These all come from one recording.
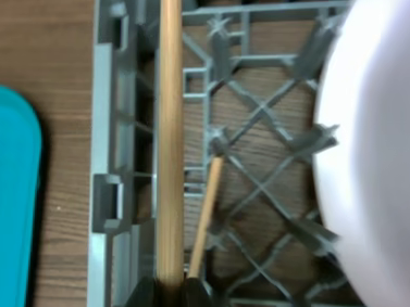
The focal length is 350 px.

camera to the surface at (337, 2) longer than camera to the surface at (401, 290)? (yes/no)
Yes.
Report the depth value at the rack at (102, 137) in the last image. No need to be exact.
172 millimeters.
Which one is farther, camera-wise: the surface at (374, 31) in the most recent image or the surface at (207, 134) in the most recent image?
The surface at (207, 134) in the most recent image.
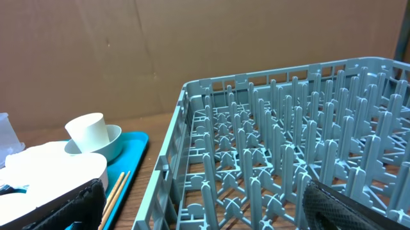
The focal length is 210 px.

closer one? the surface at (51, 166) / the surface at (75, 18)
The surface at (51, 166).
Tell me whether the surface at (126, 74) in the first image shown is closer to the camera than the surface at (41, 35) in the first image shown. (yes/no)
Yes.
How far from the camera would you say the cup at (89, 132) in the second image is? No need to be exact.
429 millimeters.
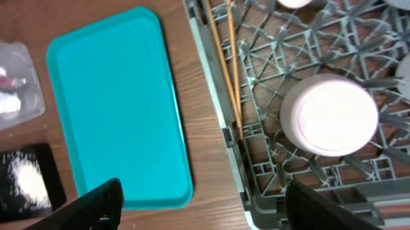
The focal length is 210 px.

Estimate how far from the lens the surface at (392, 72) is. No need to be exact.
301 millimeters.
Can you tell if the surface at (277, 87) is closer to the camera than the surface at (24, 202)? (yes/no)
Yes.
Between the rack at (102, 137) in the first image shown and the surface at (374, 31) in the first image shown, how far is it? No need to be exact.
149 millimeters.
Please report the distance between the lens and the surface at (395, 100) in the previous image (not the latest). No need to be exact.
336 millimeters.
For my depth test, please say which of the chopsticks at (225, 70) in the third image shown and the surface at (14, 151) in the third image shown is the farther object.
The surface at (14, 151) in the third image shown.
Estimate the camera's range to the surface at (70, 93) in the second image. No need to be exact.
632 millimeters.
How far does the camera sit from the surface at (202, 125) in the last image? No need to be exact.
408 millimeters.
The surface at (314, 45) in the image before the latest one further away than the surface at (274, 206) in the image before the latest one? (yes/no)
Yes.
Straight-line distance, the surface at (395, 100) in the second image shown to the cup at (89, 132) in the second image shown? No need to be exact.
562 millimeters.
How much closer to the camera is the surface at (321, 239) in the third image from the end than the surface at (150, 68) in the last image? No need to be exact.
237 millimeters.
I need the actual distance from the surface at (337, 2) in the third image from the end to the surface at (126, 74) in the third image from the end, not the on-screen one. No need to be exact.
145 millimeters.
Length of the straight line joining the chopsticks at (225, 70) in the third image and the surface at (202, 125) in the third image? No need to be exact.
119 millimeters.
